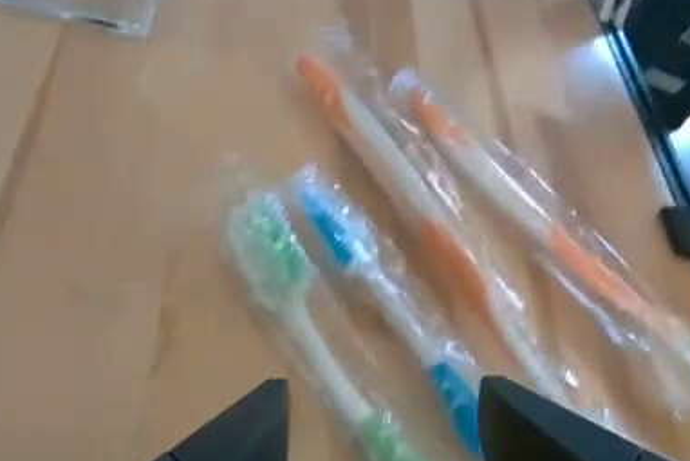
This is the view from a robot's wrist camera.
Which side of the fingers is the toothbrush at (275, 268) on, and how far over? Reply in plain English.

Measured left/right from the fingertips, the toothbrush at (275, 268) sits 1.1 in to the left.

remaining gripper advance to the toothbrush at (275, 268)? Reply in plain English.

The approach-axis offset between the TCP and the toothbrush at (275, 268) is 2.5 in.

